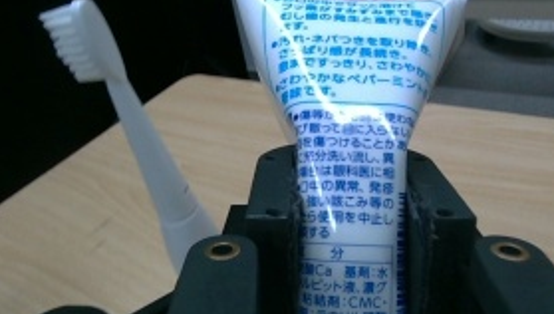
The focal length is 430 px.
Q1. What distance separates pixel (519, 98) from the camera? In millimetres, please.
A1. About 1358 millimetres.

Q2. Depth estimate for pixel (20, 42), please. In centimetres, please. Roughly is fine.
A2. About 110 centimetres.

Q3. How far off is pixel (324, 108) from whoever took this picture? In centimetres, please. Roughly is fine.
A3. Roughly 9 centimetres.

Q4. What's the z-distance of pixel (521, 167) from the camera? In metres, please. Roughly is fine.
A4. Maybe 0.35 metres.

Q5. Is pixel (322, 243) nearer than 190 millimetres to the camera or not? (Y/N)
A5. Y

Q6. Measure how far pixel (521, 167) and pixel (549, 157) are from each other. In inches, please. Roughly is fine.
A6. ~1 inch

